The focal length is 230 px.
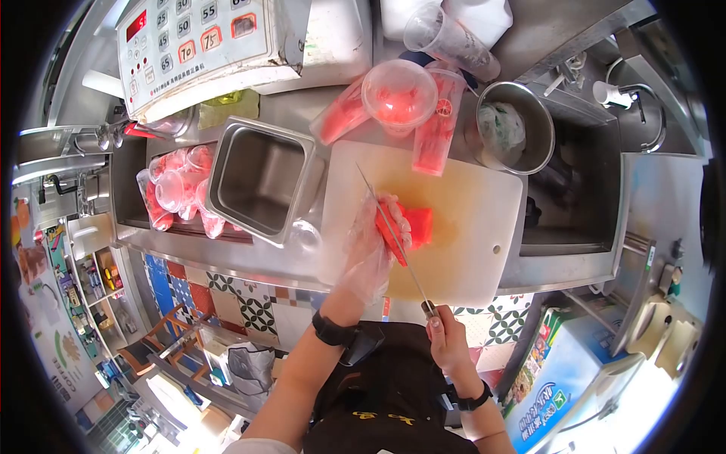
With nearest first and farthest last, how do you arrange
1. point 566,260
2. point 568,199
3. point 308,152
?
point 308,152 → point 566,260 → point 568,199

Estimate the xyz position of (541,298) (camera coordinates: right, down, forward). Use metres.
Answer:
(1.271, 0.580, 1.251)

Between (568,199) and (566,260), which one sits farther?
(568,199)

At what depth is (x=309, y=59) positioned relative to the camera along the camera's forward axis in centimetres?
27.4

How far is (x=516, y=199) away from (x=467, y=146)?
0.149 metres

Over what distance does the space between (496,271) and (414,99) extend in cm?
38.6

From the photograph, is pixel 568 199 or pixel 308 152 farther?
pixel 568 199

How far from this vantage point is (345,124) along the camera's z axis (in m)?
0.373

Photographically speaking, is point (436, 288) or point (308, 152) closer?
point (308, 152)

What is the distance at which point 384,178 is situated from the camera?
1.320ft

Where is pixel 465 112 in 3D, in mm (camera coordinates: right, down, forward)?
(189, -201, 382)

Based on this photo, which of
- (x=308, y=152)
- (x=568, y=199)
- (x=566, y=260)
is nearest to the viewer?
(x=308, y=152)

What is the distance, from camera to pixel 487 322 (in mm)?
1363

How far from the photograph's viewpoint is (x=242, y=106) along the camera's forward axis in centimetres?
42.8

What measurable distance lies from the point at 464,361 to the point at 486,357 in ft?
5.402

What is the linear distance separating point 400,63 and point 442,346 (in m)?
0.371

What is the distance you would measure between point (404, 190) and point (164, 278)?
9.349 ft

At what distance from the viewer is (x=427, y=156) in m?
0.354

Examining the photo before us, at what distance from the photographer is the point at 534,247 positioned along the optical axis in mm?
425

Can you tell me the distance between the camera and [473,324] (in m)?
1.380

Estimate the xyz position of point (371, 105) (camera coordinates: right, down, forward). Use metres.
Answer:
(0.005, -0.123, 0.231)

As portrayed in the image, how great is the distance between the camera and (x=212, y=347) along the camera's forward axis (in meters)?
1.417

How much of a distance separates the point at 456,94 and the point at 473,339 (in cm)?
165.6
